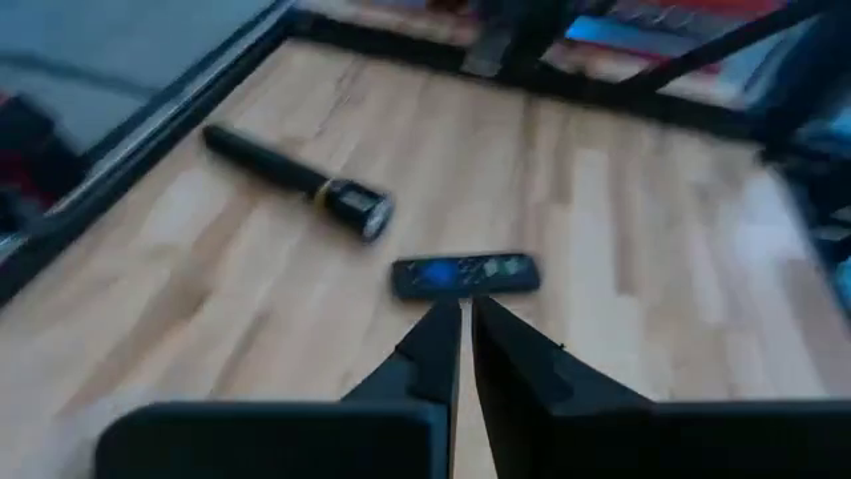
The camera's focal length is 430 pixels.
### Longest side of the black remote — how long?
Looks like 135 millimetres.

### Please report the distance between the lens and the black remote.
Its depth is about 385 millimetres.

